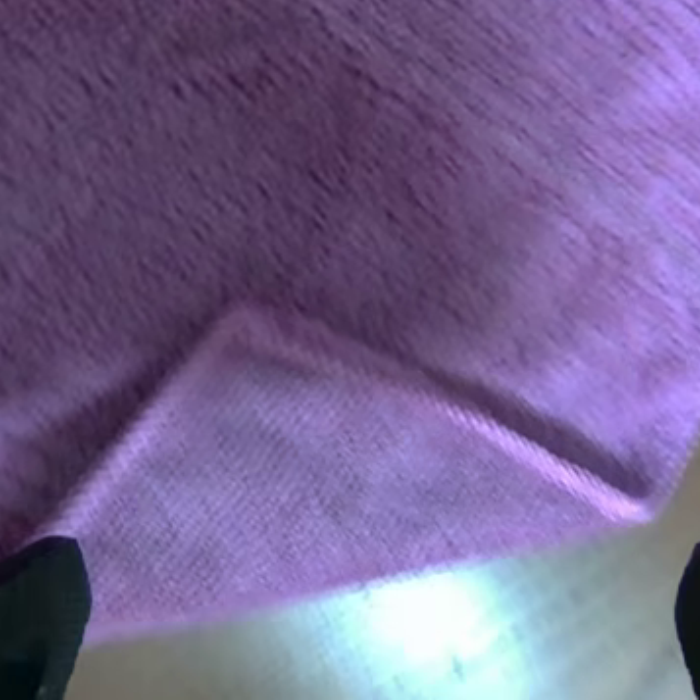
In gripper coordinates, how is the cloth at x=269, y=289 offset from the fingertips, in centimeters? Reply in plain English.
The move that takes the tool tip to the cloth at x=269, y=289, in its own frame, is 2.2 cm left, 2.5 cm up and 5.3 cm forward.
